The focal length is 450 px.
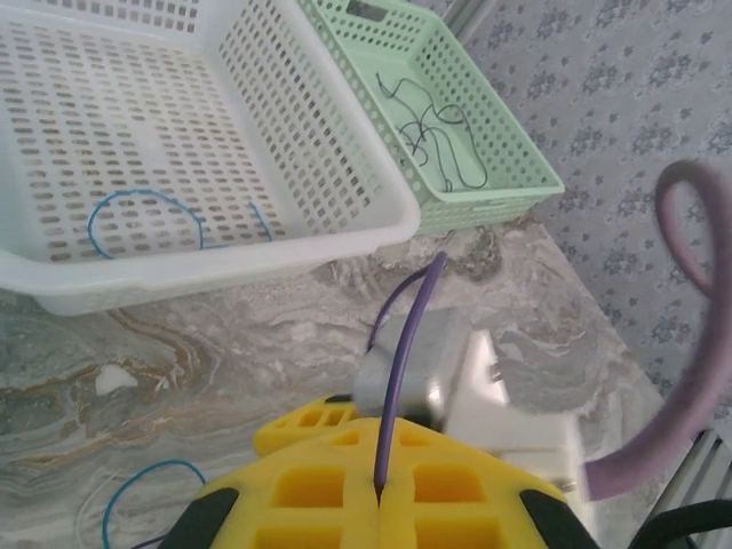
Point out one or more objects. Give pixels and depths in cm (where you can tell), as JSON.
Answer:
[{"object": "blue cable", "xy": [138, 191]}, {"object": "white basket", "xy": [230, 269], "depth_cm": 21.8}, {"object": "green basket", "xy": [492, 195], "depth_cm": 45.2}, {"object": "black cable", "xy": [422, 134]}, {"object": "thin purple cable", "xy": [406, 334]}]

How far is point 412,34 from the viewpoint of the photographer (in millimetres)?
659

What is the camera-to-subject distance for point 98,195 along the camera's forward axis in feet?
1.02

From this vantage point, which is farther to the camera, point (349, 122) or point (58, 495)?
point (349, 122)

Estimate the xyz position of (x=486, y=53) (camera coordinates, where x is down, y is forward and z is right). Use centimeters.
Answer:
(-37.4, 75.2, 19.4)

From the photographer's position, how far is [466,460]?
72mm

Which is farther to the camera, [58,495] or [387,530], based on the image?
[58,495]

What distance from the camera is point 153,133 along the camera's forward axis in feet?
1.20

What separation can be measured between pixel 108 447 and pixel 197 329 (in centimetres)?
8.8

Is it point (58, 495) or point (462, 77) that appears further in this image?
point (462, 77)

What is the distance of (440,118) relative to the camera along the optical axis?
0.65 metres

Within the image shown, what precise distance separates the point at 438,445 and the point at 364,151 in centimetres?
30.0

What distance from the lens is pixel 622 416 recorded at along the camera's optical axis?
0.51m

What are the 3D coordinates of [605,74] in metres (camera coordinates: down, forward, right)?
(-0.283, 0.627, 0.330)

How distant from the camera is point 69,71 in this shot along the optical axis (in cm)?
35.3

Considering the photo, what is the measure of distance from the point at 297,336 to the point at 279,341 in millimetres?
16

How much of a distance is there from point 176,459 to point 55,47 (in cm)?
33.9

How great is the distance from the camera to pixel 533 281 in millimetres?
559
